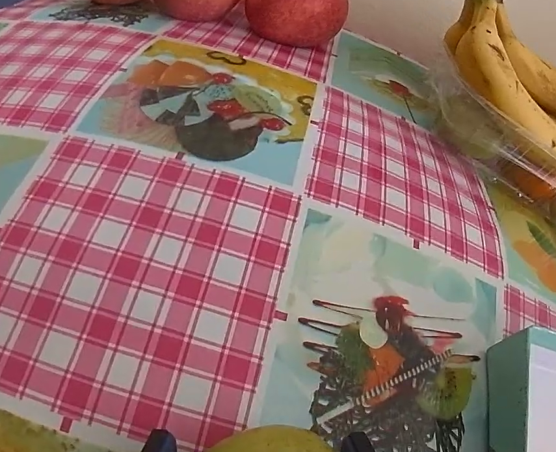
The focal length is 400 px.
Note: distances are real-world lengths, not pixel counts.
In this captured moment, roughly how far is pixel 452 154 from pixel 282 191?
156 millimetres

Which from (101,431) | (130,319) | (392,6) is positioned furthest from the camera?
(392,6)

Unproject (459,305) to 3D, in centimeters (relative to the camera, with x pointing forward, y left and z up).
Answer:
(18.4, -9.2, -3.5)

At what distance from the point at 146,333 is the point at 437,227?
6.19 inches

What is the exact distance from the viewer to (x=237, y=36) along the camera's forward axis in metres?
0.29

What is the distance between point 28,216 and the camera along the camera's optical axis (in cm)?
14.9

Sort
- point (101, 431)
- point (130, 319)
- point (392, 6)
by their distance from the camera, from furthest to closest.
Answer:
1. point (392, 6)
2. point (130, 319)
3. point (101, 431)

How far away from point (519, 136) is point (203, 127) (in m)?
0.20

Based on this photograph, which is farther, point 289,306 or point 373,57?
point 373,57

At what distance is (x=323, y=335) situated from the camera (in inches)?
6.09

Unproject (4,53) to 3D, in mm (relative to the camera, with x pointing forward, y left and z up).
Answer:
(216, 182, 138)

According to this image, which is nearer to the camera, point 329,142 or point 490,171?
point 329,142

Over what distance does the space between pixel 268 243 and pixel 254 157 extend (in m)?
0.05

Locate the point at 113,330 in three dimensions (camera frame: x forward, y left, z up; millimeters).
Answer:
(132, 60, -36)

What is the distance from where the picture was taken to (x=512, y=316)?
0.19m

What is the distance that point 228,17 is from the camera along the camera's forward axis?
30.9 cm

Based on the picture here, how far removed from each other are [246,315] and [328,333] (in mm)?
34

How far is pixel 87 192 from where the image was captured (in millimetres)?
164

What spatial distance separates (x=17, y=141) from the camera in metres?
0.17

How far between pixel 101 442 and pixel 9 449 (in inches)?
1.35

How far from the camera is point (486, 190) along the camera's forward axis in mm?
257

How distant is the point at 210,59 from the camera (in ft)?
0.82

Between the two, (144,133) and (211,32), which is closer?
(144,133)
